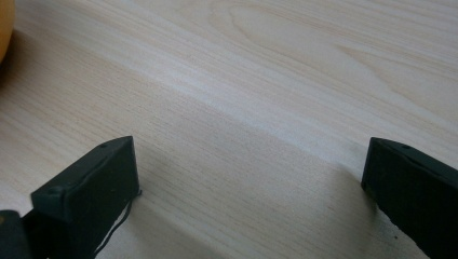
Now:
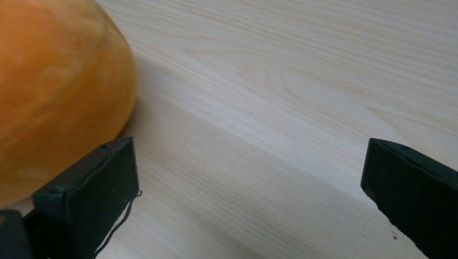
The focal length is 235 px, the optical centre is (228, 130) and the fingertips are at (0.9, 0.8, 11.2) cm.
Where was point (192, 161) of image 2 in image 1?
[99, 118]
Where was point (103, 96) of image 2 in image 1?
out of view
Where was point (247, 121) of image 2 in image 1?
[181, 65]
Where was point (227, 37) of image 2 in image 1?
out of view
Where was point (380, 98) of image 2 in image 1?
[354, 36]
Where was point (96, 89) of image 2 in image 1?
out of view
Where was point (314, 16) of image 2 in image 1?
out of view
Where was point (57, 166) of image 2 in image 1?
out of view
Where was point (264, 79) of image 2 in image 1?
[207, 15]
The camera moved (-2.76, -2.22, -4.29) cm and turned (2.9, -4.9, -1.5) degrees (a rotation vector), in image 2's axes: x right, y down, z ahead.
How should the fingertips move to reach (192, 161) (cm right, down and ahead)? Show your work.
In image 1: (99, 118)
Lens distortion: small
Corrected for the turn = (99, 118) rotated by (-2.9, 4.9, 1.5) degrees = (124, 127)
Shift in x = 124 − 192 = -68 px
Pixels from centre = 124 − 228 = -104 px
Depth = (focal length × move right − pixels from centre × move ahead) ÷ shift = (235 × (-2.76) − (-104) × (-4.29)) ÷ (-68) = (-648.6 − 446.16) ÷ (-68) = -1094.76 ÷ (-68) = 16.1 cm
Right of the camera = (x − centre x) × depth ÷ focal length = (192 − 228) × 16.1 ÷ 235 = -2.5 cm
Down from the camera = (y − centre y) × depth ÷ focal length = (161 − 130) × 16.1 ÷ 235 = 2.1 cm
Offset = (right, down, depth) − fingertips = (-2.5, 2.1, 16.1) − (0.9, 0.8, 11.2) = (-3.4, 1.3, 4.9) cm
Between the fingers? no
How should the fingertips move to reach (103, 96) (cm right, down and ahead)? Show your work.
In image 1: out of view, so can't triangulate
Depth ≈ 13.3 cm
Right of the camera = (x − centre x) × depth ÷ focal length = (103 − 228) × 13.3 ÷ 235 = -7.1 cm
Down from the camera = (y − centre y) × depth ÷ focal length = (96 − 130) × 13.3 ÷ 235 = -1.9 cm
Offset = (right, down, depth) − fingertips = (-7.1, -1.9, 13.3) − (0.9, 0.8, 11.2) = (-8.0, -2.7, 2.1) cm
Between the fingers? no
